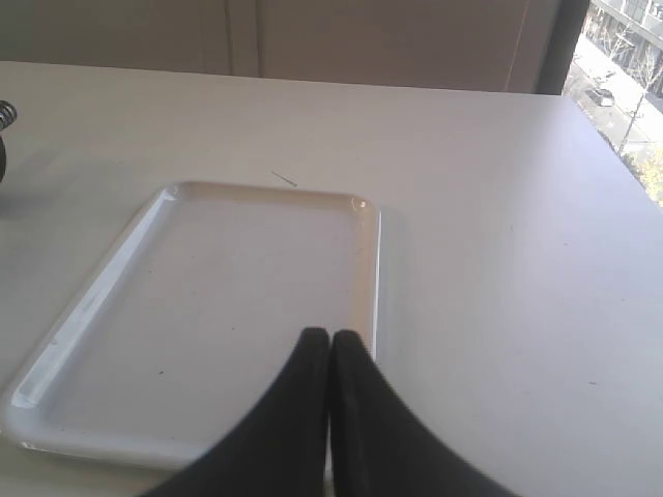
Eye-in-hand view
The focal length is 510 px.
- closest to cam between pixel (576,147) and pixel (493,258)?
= pixel (493,258)
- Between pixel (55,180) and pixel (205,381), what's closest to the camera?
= pixel (205,381)
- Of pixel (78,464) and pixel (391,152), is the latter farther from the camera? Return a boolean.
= true
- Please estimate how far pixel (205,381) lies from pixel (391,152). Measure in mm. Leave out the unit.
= 338
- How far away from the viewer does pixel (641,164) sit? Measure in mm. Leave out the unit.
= 1324
